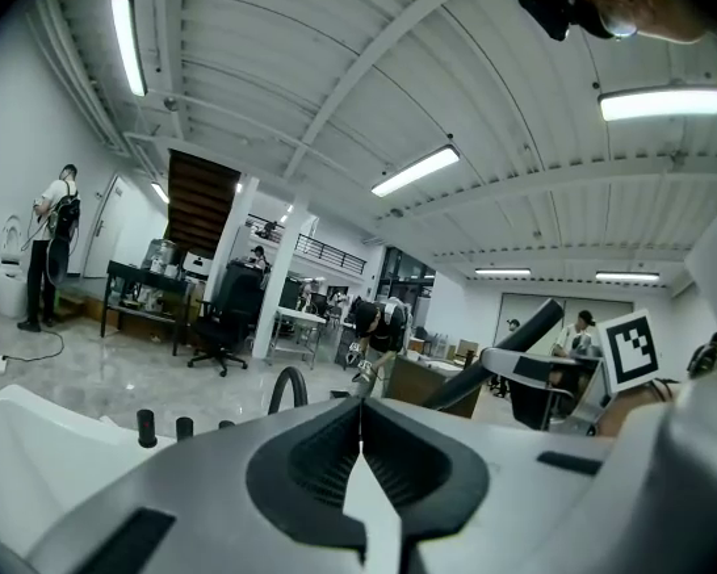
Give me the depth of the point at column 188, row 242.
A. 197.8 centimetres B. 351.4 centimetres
B.
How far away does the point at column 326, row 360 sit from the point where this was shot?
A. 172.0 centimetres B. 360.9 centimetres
B.
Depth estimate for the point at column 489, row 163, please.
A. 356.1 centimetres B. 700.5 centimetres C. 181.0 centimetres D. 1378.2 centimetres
C.
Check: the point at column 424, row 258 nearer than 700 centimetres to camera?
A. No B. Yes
B.
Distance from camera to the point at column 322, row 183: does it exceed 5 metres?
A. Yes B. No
B.
